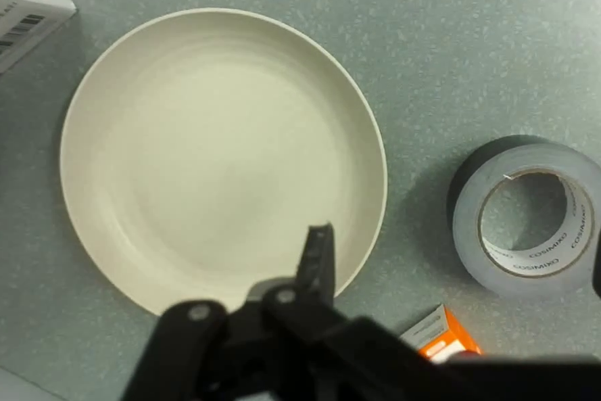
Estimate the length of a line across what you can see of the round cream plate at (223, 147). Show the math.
Real span: about 25.0 cm
Opposite edges: (60, 181), (380, 134)
Span in the image = sqrt((380 - 60)^2 + (181 - 134)^2) = 323 px
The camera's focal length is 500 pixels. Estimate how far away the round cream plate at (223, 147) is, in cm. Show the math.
Depth = focal length * real span / span in the image = 500 * 25.0 / 323 = 38.7 cm
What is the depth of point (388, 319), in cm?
43.3
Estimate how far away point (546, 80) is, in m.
0.383
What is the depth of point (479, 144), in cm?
39.6
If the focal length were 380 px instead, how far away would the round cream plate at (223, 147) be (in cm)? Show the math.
Depth = focal length * real span / span in the image = 380 * 25.0 / 323 = 29.4 cm
